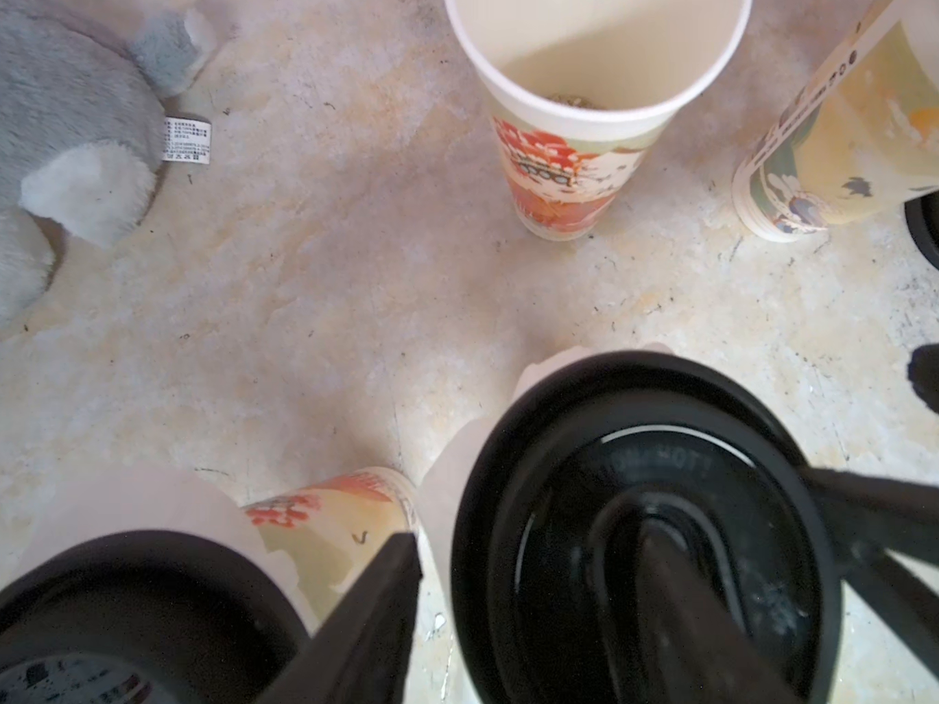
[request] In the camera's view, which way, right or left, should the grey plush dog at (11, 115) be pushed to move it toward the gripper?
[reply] right
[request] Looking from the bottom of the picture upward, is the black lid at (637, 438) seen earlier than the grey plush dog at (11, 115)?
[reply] yes
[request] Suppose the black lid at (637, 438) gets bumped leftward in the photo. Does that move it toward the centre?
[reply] yes
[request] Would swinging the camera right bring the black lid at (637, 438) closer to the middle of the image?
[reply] yes
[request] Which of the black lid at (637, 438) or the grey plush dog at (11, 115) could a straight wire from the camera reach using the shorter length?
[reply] the black lid
